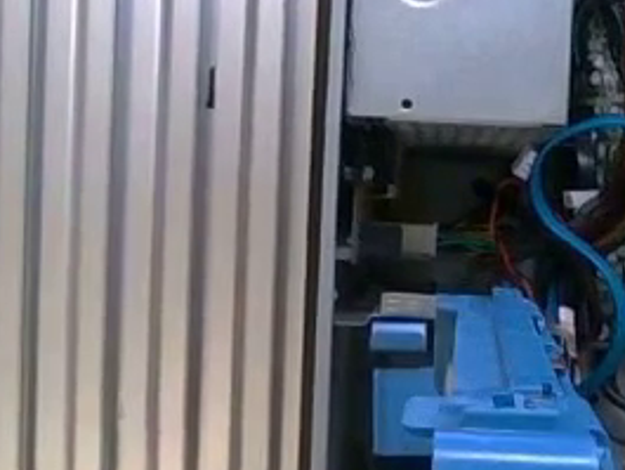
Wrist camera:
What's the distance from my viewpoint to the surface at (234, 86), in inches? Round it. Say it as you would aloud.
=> seventeen inches
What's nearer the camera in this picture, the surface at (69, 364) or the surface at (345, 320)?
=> the surface at (345, 320)
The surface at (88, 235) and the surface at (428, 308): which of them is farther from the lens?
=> the surface at (88, 235)
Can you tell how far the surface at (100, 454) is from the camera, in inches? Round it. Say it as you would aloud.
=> eighteen inches
